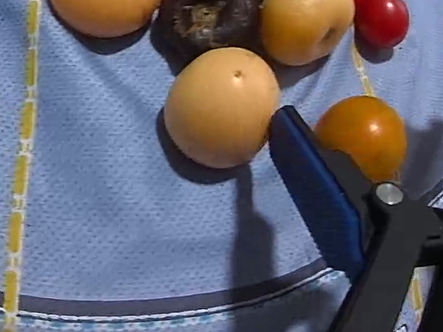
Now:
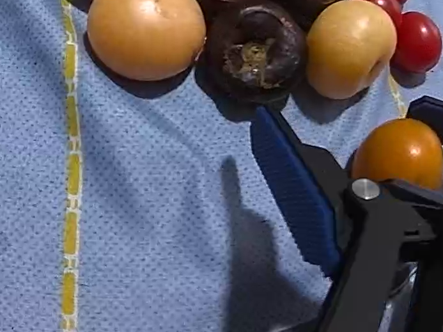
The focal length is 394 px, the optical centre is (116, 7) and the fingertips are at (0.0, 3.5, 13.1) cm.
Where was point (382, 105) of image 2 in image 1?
[342, 76]
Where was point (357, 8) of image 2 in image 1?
out of view
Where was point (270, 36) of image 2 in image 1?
out of view
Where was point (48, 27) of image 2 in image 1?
out of view
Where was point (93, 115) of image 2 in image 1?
[49, 66]
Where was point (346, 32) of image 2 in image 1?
out of view
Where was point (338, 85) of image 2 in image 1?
[289, 50]
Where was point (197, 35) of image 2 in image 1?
out of view
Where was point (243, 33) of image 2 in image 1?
out of view
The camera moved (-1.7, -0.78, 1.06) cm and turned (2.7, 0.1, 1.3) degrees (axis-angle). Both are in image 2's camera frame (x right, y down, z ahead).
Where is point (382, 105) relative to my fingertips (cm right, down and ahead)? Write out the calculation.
Match in image 1: (342, 76)
Lens distortion: too large to triangulate
Depth by eye ≈ 14.1 cm
Right of the camera ≈ 11.7 cm
Down from the camera ≈ 4.3 cm
Offset = (right, down, depth) - fingertips = (11.7, 4.3, 14.1) - (0.0, 3.5, 13.1) = (11.7, 0.8, 1.0) cm
Between the fingers? no
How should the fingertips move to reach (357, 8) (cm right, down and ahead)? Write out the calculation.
Match in image 1: out of view, so can't triangulate
Depth by eye ≈ 13.3 cm
Right of the camera ≈ 9.4 cm
Down from the camera ≈ 0.1 cm
Offset = (right, down, depth) - fingertips = (9.4, 0.1, 13.3) - (0.0, 3.5, 13.1) = (9.4, -3.4, 0.2) cm
Between the fingers? no
